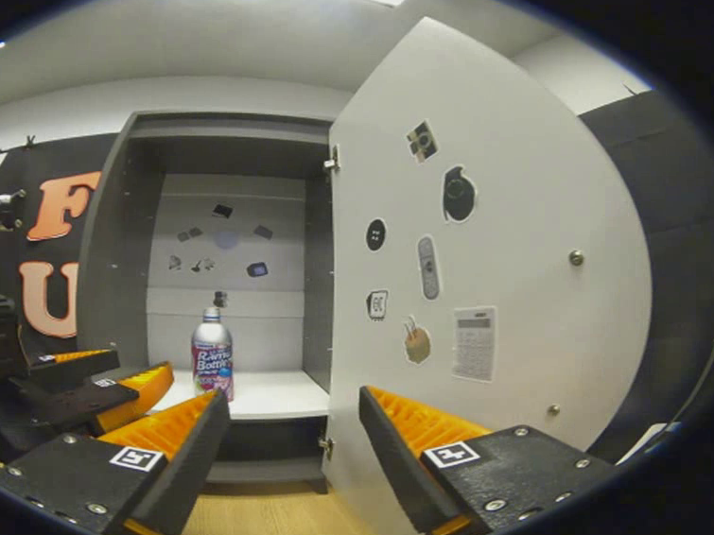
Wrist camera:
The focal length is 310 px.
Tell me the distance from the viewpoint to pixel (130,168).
Somewhere near 39.9 centimetres.
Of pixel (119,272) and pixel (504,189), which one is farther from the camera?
Pixel (119,272) sits farther back.
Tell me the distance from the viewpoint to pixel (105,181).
Around 30.9 centimetres.
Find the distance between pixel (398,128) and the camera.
Around 28.7 centimetres.
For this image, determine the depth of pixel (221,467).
About 46.3 centimetres from the camera.
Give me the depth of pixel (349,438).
About 36.1 centimetres.
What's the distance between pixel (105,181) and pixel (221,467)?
Somewhere around 67.2 centimetres.
